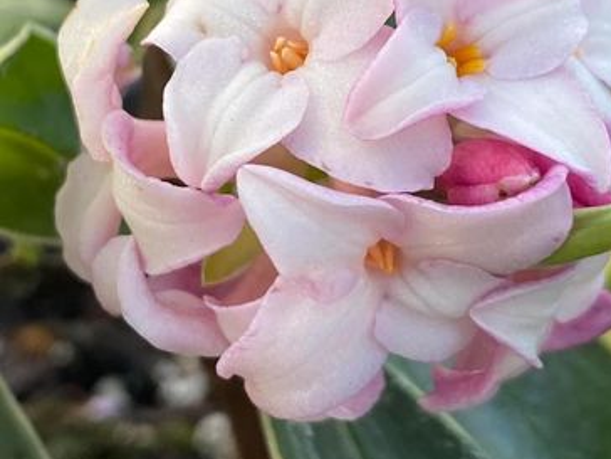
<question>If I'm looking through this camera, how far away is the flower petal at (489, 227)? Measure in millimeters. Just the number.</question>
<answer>141</answer>
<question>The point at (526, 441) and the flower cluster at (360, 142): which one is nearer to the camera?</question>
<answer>flower cluster at (360, 142)</answer>
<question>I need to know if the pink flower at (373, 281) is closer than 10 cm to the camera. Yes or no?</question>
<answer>no</answer>
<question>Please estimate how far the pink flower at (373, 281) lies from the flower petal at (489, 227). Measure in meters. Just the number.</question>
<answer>0.010</answer>
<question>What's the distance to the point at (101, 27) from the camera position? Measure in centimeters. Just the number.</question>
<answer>14.8</answer>
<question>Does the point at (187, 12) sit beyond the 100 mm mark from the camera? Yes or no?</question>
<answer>yes</answer>
